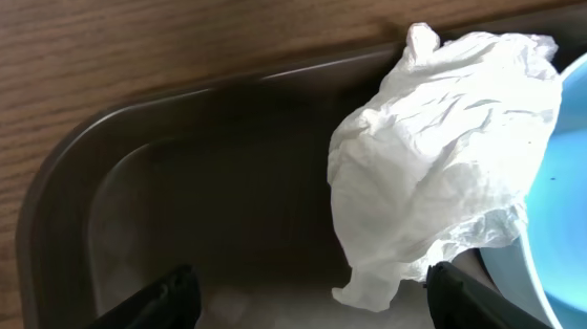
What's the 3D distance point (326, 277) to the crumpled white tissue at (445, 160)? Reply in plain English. Measured point to point, point (326, 277) and the crumpled white tissue at (445, 160) are 6.7 cm apart.
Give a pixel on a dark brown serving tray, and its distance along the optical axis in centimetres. (68, 202), 13.4 cm
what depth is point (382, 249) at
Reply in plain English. In camera coordinates, point (382, 249) has a depth of 10.0 cm.
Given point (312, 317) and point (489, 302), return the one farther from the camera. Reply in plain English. Between point (312, 317) and point (489, 302), the one lying at greater depth is point (312, 317).
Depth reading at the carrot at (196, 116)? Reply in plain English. This image doesn't seem to have a carrot in it.
